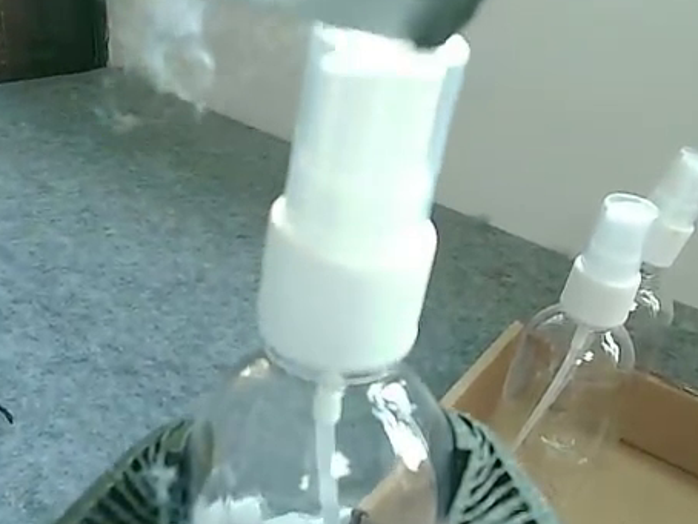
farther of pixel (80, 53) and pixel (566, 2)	pixel (80, 53)
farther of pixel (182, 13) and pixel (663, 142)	pixel (182, 13)
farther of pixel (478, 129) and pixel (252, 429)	pixel (478, 129)
